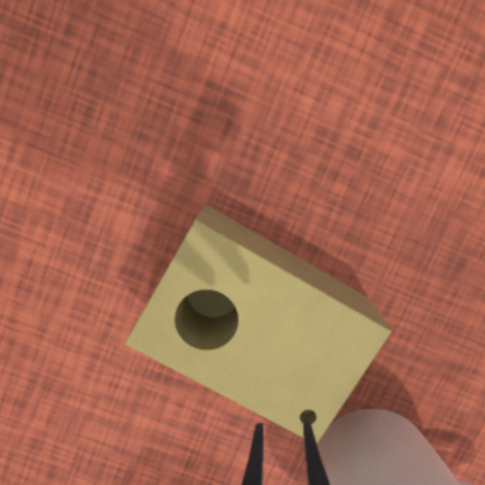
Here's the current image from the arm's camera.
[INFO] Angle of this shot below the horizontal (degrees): 78
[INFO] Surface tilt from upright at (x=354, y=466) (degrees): 3
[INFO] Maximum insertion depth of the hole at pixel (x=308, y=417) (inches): 0.4
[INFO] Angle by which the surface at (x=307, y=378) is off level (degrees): 0
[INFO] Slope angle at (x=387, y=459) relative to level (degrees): 87
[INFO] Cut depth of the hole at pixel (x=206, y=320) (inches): 1.7
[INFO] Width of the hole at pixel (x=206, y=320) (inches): 1.1
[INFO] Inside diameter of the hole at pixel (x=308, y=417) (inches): 0.3
